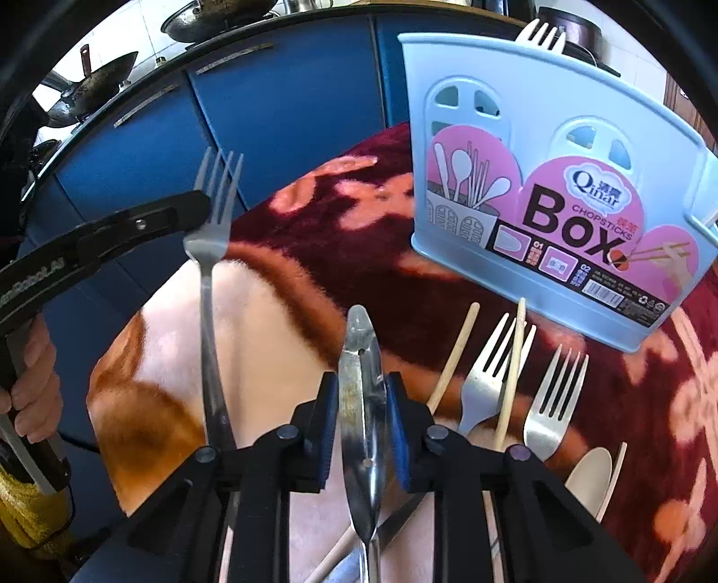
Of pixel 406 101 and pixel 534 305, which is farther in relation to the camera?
pixel 406 101

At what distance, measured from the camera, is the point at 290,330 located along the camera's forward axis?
0.15 metres

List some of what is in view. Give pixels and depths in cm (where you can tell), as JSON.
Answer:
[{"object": "white plastic spoon", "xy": [590, 475]}, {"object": "metal spoon", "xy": [361, 403], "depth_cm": 11.1}, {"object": "metal fork", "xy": [211, 251], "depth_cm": 12.4}]

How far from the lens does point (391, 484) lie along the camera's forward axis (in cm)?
10.1

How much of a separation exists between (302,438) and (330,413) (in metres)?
0.02

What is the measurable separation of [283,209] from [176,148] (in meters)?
0.42

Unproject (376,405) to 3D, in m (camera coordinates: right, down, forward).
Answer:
(0.007, 0.040, 0.111)

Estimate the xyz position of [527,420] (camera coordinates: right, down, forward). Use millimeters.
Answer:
(79, 52, 105)

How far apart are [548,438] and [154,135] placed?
0.69m

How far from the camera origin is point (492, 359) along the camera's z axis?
0.13m

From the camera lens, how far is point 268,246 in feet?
0.64

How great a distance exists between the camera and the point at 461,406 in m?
0.12

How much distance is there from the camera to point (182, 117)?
35.1 cm

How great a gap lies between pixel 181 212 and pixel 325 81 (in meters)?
0.53

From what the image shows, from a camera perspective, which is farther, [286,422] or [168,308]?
[168,308]

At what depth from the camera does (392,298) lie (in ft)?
0.52

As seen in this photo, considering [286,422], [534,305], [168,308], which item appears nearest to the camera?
[286,422]

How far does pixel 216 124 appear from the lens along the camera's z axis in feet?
1.32
